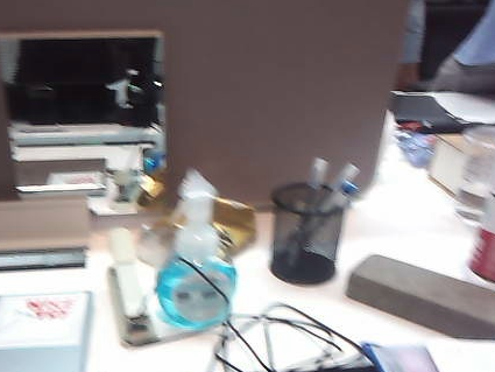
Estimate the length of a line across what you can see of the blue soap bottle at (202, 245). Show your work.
Physical size ≈ 14.9 cm
Edge pixels: (187, 328), (214, 188)
Size in pixels = √((214 − 187)² + (328 − 188)²) = 143 px
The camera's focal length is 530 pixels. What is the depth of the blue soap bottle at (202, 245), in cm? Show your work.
Depth = focal length × physical size ÷ size in pixels = 530 × 14.9 ÷ 143 = 55.2 cm
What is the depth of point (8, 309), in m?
0.556
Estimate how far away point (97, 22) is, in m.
0.646
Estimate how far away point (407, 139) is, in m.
1.095
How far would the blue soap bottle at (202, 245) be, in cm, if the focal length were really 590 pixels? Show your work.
Depth = focal length × physical size ÷ size in pixels = 590 × 14.9 ÷ 143 = 61.5 cm
